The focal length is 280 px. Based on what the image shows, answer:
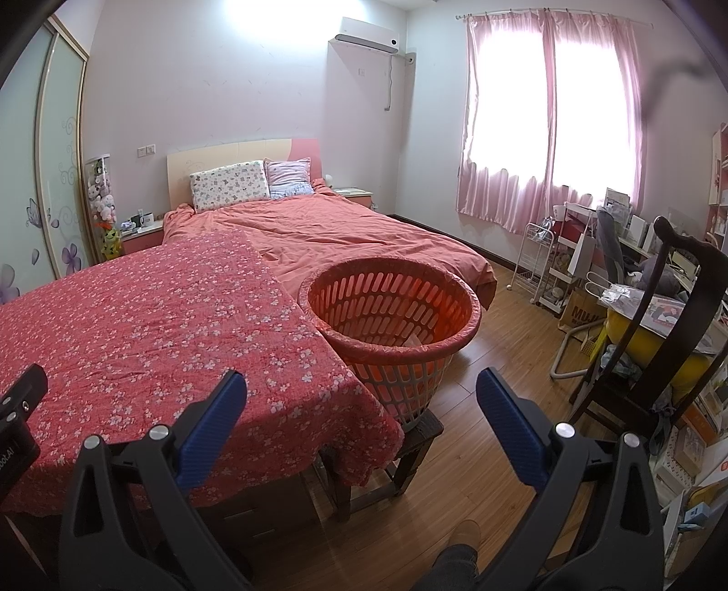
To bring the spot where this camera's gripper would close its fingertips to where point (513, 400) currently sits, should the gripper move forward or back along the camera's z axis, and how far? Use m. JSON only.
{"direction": "back", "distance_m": 0.050}

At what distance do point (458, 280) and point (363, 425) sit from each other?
0.300 metres

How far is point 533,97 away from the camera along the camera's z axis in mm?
1575

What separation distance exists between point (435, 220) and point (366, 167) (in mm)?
1004

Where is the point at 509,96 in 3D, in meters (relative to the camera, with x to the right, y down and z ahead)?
(1.315, -1.800, 1.758)

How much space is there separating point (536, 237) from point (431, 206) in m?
1.478

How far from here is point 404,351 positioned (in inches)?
12.25

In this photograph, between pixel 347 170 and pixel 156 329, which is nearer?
pixel 156 329

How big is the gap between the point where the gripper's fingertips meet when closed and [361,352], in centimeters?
18.7

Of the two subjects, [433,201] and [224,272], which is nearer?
[224,272]

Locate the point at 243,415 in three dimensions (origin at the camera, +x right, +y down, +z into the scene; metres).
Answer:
(-0.101, 0.101, 0.207)

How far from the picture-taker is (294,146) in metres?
2.373

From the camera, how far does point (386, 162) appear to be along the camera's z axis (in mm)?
3119

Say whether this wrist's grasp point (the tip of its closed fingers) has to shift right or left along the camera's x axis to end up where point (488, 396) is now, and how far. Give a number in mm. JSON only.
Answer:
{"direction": "right", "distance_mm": 47}

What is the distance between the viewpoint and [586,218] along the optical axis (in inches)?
55.08

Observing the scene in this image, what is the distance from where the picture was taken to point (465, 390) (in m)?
1.162

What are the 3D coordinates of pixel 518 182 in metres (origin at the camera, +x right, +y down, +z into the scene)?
(1.350, -0.996, 2.011)

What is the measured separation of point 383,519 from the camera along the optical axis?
26.59 inches

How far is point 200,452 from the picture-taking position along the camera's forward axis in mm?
65

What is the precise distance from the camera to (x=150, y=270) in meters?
0.443

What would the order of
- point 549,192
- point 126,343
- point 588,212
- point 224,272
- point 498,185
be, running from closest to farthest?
point 126,343 < point 224,272 < point 588,212 < point 549,192 < point 498,185

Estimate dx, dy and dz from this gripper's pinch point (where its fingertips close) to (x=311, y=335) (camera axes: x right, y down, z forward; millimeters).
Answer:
(-58, 7, 184)

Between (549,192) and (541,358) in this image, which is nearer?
(541,358)

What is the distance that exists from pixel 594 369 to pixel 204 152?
298.6 cm

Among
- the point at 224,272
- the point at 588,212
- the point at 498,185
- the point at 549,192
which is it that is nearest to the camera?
the point at 224,272

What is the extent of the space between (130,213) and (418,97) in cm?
326.8

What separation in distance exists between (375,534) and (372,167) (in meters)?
3.313
